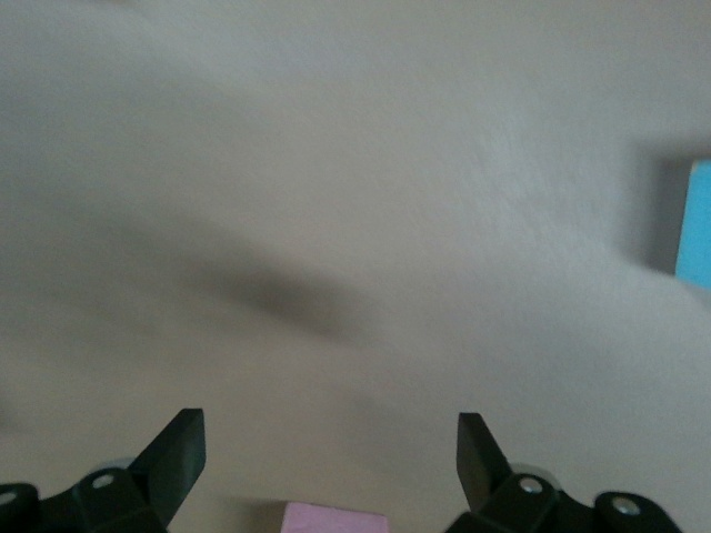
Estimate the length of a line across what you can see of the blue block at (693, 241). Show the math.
Real span ≈ 6.2 cm
Endpoints: (693, 169), (693, 282)
Apparent span = 282 − 169 = 113 px
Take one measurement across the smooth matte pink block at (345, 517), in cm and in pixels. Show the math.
Real span ≈ 6.4 cm
Endpoints: (284, 517), (386, 517)
Apparent span = 386 − 284 = 102 px
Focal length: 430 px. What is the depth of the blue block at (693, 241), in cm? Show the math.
Depth = focal length × real span ÷ apparent span = 430 × 6.2 ÷ 113 = 23.6 cm
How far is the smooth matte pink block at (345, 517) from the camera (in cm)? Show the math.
Depth = focal length × real span ÷ apparent span = 430 × 6.4 ÷ 102 = 27.0 cm
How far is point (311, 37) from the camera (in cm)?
19.4
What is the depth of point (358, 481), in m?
0.26
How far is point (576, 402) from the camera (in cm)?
25.4
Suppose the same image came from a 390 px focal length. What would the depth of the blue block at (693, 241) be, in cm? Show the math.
Depth = focal length × real span ÷ apparent span = 390 × 6.2 ÷ 113 = 21.4 cm
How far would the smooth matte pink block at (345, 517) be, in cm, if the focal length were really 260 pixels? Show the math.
Depth = focal length × real span ÷ apparent span = 260 × 6.4 ÷ 102 = 16.3 cm
